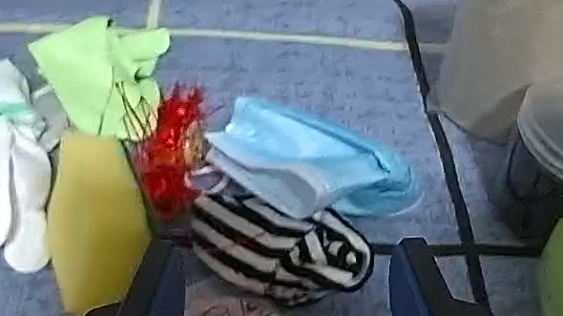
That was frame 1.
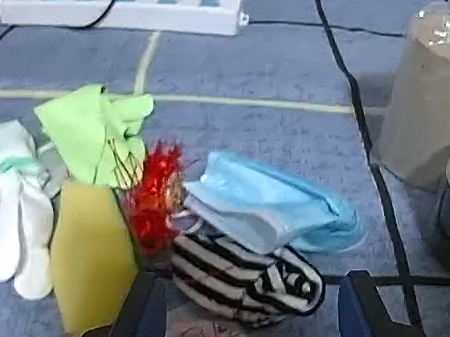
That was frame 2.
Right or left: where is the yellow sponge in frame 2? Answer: left
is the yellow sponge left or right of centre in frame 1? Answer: left
